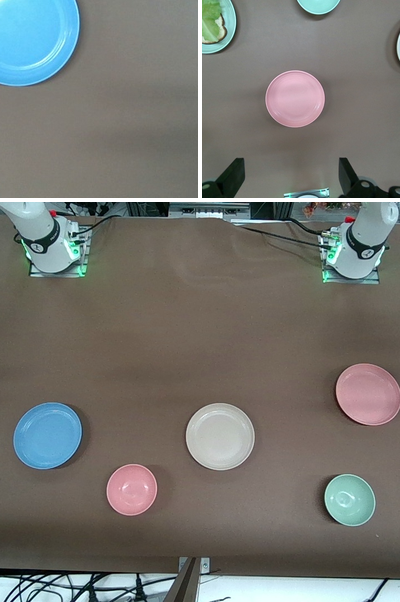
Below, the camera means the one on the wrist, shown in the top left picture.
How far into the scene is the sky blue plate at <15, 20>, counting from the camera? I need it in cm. 50.1 cm
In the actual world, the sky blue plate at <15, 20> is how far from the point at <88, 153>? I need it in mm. 266 mm
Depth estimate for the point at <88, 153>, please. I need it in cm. 58.1 cm
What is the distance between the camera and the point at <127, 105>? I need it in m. 0.568 m
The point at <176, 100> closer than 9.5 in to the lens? no
